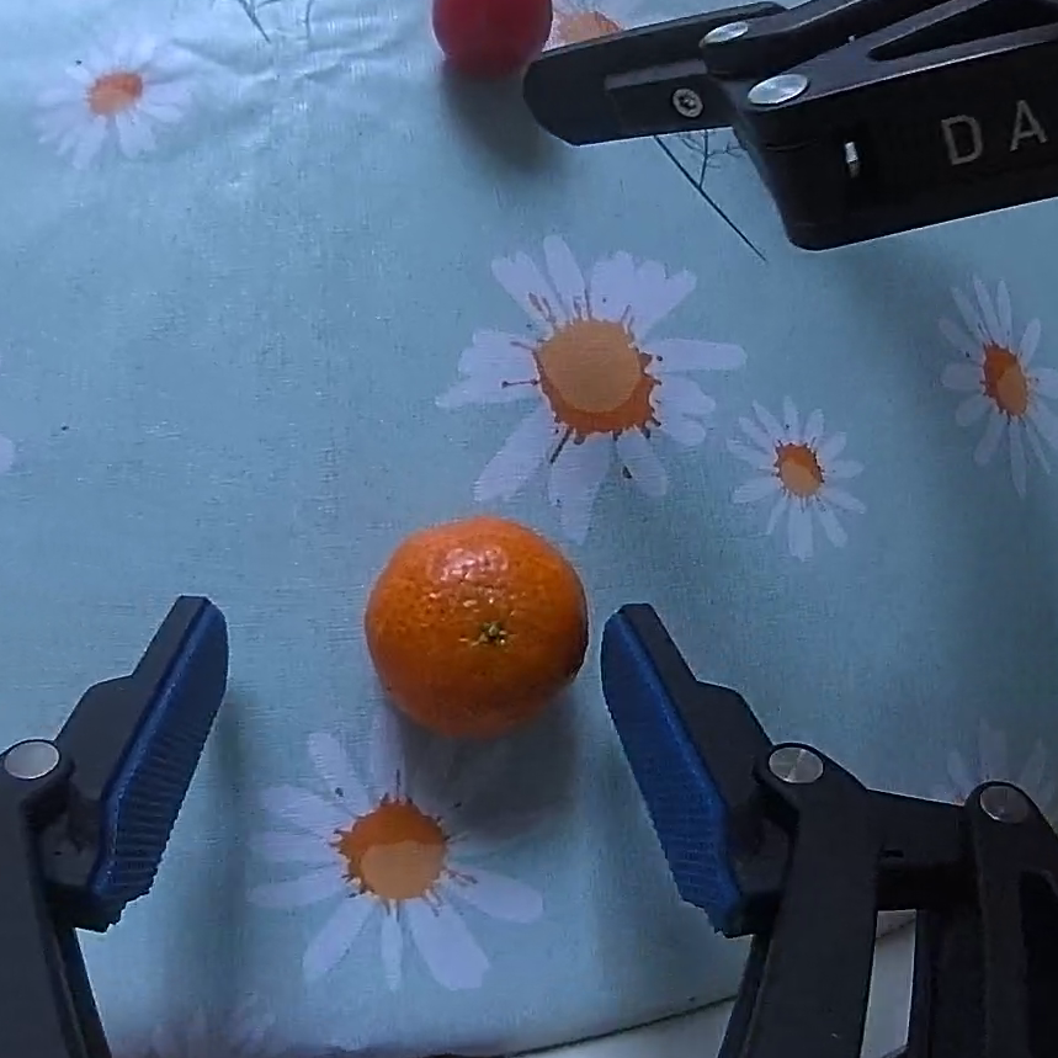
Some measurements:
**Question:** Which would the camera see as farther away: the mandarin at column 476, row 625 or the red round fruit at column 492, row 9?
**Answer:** the red round fruit

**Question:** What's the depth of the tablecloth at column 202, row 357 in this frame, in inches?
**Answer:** 5.7 in

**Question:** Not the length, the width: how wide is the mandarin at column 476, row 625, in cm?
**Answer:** 3.4 cm

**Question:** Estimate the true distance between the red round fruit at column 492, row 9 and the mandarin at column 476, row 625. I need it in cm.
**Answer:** 13.3 cm

